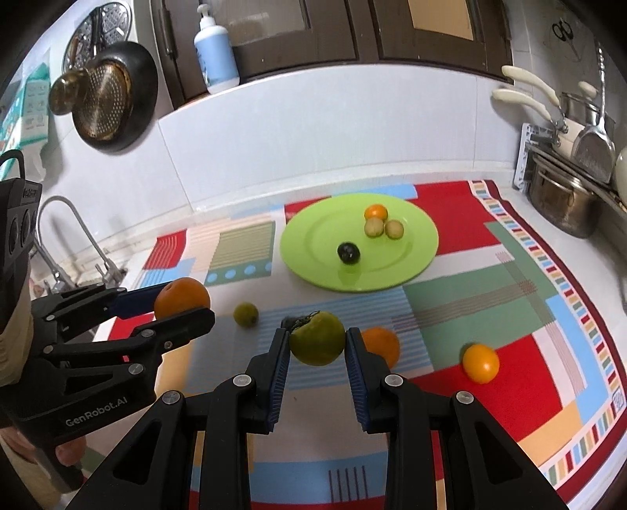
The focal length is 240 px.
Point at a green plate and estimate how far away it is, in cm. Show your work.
Pixel: (312, 238)
Edge pixels: (280, 242), (438, 242)
Apparent size = 438 − 280 = 158 px
True size ≈ 21.1 cm
Depth = focal length × true size / apparent size = 240 × 21.1 / 158 = 32.1 cm
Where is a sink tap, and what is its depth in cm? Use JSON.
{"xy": [112, 275], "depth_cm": 38.2}
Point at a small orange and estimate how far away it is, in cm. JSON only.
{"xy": [181, 294], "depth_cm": 12.9}
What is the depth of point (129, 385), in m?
0.060
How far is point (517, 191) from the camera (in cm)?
38.8
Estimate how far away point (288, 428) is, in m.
0.172
